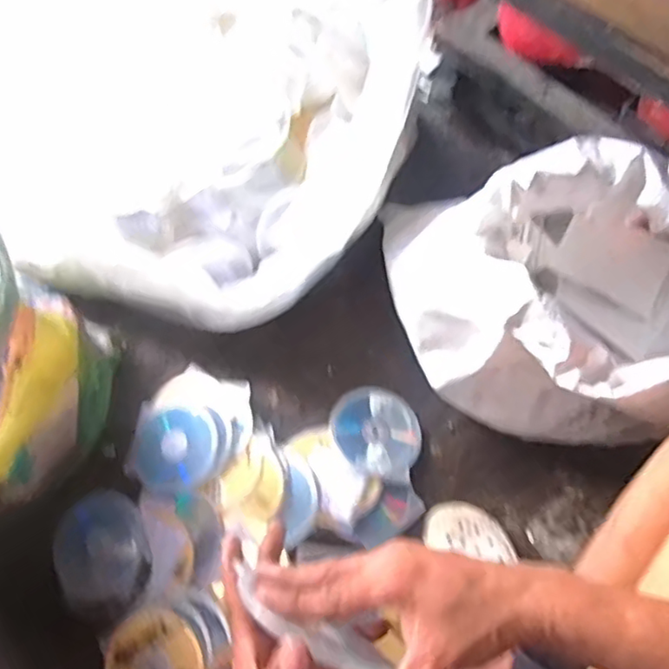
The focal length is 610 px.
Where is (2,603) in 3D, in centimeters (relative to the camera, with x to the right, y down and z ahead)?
(-40.0, 32.3, 71.9)

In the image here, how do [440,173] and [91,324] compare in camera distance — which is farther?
[440,173]

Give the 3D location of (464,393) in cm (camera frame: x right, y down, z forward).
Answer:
(16.2, 7.4, 78.4)

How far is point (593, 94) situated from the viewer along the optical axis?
2.712 feet

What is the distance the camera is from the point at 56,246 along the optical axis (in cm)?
83.1

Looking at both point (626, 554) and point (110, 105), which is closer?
point (626, 554)

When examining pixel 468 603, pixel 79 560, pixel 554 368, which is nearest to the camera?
pixel 468 603

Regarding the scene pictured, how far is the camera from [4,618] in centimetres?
71.5

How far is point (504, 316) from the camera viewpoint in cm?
64.3

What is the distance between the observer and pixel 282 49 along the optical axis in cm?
82.2

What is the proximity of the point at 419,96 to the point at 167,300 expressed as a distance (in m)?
0.59

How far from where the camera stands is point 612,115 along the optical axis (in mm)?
831

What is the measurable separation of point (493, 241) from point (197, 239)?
0.36 metres

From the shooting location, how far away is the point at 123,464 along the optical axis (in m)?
0.81

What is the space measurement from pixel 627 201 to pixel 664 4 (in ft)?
0.67

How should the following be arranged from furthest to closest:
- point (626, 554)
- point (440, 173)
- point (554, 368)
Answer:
point (440, 173)
point (554, 368)
point (626, 554)

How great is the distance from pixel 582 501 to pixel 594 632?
0.49m

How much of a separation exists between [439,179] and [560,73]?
277 millimetres

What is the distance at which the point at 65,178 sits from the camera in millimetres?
819

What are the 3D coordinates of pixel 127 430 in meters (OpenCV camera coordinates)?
(-0.284, 0.132, 0.826)

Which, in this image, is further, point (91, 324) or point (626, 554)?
point (91, 324)

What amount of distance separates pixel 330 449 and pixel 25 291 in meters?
0.43

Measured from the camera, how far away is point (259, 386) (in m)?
0.86
